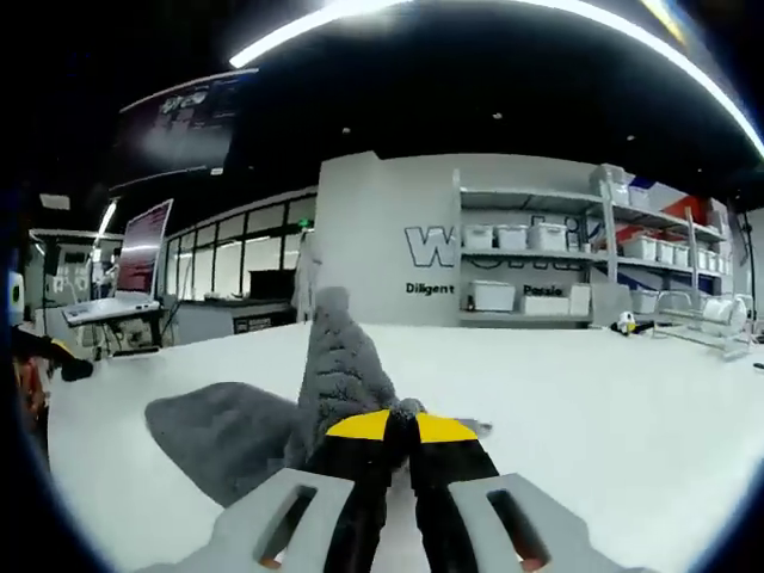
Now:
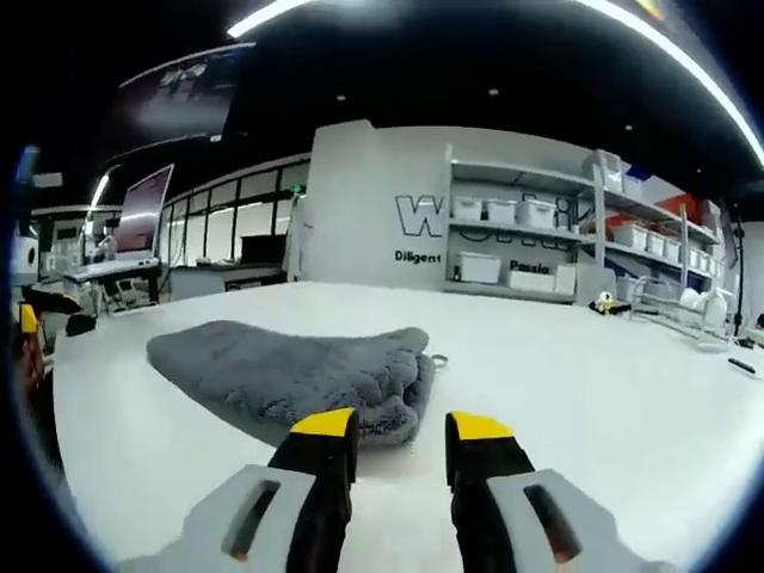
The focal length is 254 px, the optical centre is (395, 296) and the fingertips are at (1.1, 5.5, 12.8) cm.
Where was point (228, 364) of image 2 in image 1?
[234, 444]
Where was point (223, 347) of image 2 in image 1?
[229, 421]
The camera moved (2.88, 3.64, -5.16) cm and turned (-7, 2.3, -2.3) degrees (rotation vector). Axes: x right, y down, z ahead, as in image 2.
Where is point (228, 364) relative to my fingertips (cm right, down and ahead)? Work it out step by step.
In image 1: (234, 444)
Lens distortion: too large to triangulate
Estimated depth ≈ 20.6 cm
Right of the camera ≈ -16.7 cm
Down from the camera ≈ 6.8 cm
From the fingertips = (right, down, depth) - fingertips = (-16.7, 6.8, 20.6) - (1.1, 5.5, 12.8) = (-17.8, 1.3, 7.8) cm
Is that point where the fingertips would close? no
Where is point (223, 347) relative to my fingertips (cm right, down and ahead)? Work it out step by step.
In image 1: (229, 421)
Lens distortion: too large to triangulate
Estimated depth ≈ 24.5 cm
Right of the camera ≈ -20.4 cm
Down from the camera ≈ 6.0 cm
From the fingertips = (right, down, depth) - fingertips = (-20.4, 6.0, 24.5) - (1.1, 5.5, 12.8) = (-21.5, 0.5, 11.7) cm
Is that point where the fingertips would close? no
